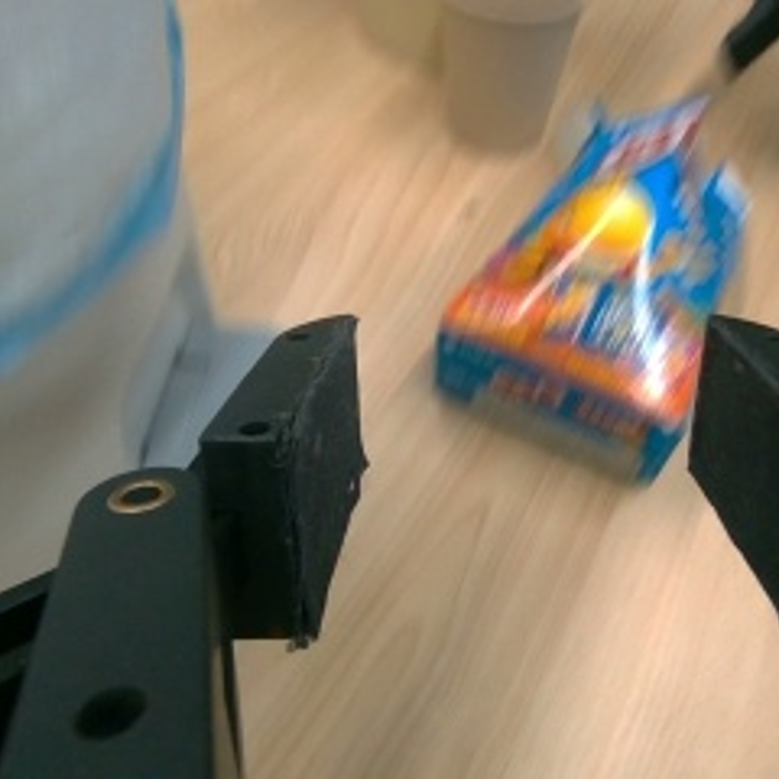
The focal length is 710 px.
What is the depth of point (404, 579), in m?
0.233
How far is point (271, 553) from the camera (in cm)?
8.1
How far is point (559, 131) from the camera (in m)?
0.389
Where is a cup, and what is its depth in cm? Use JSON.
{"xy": [507, 37], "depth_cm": 32.0}
